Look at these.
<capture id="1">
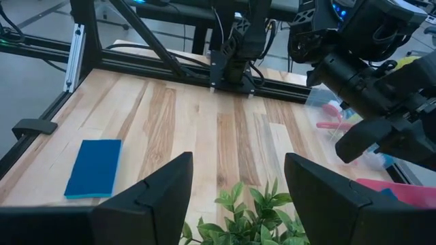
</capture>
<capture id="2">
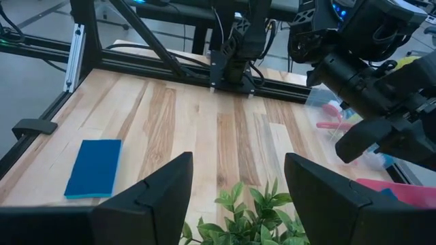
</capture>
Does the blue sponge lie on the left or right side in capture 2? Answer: Left.
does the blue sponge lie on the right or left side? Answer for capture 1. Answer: Left.
